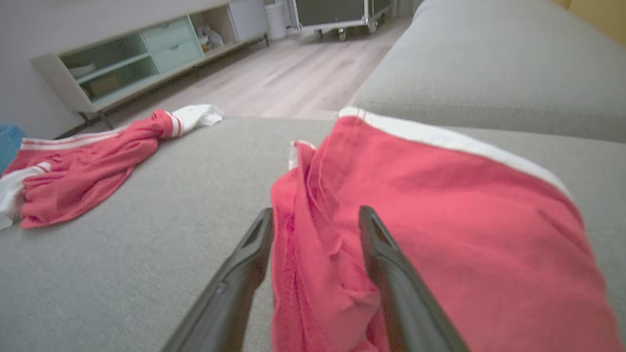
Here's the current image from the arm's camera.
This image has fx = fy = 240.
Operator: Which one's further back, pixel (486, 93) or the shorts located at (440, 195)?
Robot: Pixel (486, 93).
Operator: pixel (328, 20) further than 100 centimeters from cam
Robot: Yes.
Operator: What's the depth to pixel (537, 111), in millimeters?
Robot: Approx. 365 millimeters.
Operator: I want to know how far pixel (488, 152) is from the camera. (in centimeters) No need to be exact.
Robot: Approx. 14 centimeters.
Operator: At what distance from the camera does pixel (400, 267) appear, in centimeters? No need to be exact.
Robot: Approx. 8 centimeters.
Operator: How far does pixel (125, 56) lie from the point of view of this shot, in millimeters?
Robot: Approx. 1793 millimeters.
